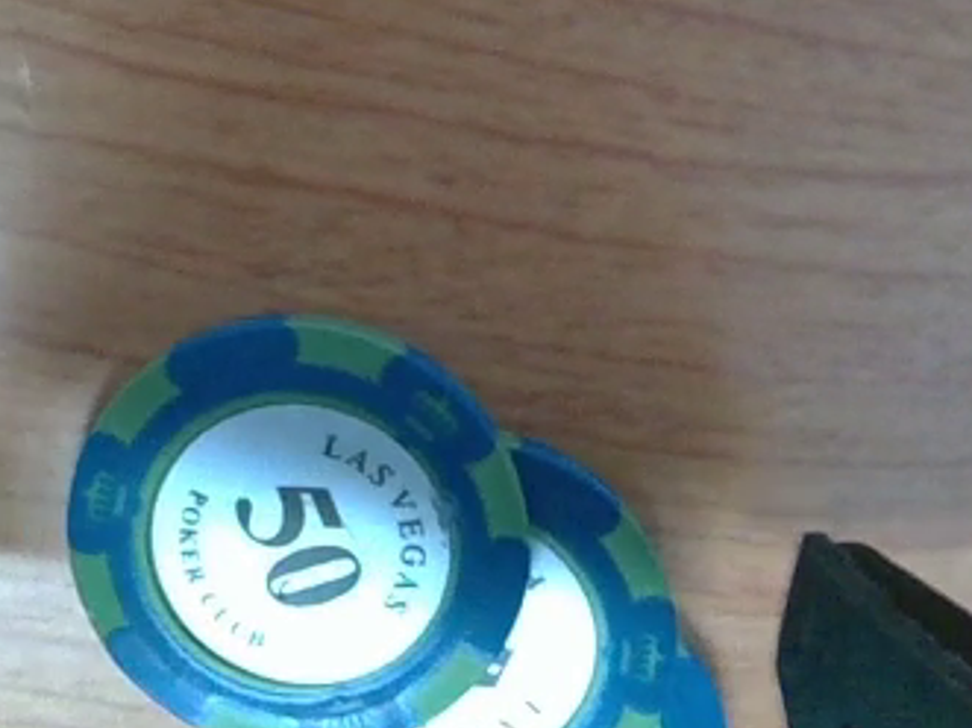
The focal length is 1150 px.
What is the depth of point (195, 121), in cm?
9.3
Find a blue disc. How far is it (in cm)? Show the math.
Pixel: (303, 518)
Endpoints: (69, 535), (524, 535)
Apparent span = 524 - 69 = 455 px
Physical span ≈ 3.9 cm
Distance = focal length × physical span / apparent span = 1150 × 3.9 / 455 = 9.9 cm
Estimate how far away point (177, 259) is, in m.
0.097
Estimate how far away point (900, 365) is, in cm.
10.1
